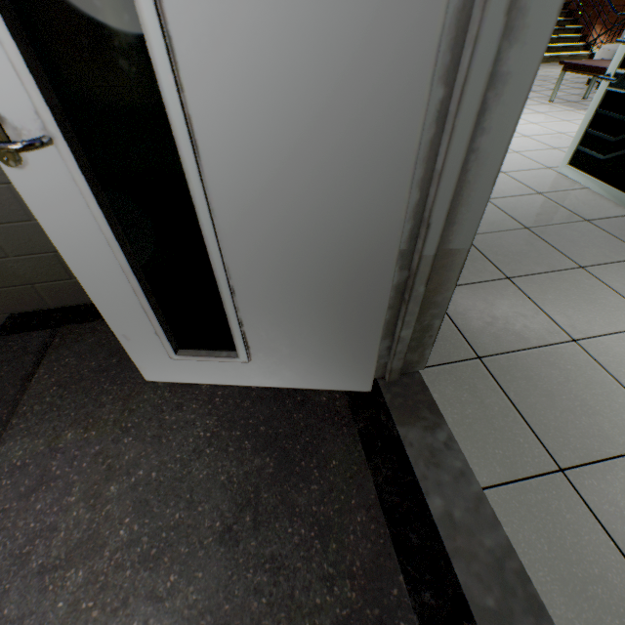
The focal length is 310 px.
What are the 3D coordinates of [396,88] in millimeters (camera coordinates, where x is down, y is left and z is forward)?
(-425, -160, 593)

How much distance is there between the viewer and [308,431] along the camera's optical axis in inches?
47.3

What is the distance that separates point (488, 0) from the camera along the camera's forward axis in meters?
0.54

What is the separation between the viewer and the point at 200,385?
136cm

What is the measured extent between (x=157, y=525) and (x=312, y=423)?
23.5 inches

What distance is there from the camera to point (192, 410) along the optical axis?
1.27 m

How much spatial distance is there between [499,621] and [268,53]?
4.69 ft

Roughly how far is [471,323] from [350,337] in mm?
850

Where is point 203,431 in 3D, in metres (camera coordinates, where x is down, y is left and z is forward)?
(0.46, 0.42, 1.21)

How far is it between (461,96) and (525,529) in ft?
3.97

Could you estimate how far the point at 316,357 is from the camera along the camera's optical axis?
118 centimetres

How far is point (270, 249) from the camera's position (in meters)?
0.86

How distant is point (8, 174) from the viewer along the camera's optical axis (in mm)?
763

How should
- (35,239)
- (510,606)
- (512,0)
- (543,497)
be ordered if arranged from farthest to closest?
(35,239), (543,497), (510,606), (512,0)

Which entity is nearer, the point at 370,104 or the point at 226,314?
the point at 370,104

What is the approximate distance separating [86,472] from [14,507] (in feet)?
0.70

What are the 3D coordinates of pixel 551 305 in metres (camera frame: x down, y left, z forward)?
(-0.04, -1.29, 1.68)

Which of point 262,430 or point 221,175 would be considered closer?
point 221,175

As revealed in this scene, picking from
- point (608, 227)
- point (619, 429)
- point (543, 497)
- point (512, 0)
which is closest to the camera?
point (512, 0)

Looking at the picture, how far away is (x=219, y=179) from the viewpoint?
29.0 inches

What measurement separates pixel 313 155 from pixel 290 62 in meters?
0.17

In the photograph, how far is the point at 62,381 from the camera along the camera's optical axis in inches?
54.7

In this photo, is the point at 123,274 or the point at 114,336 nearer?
the point at 123,274
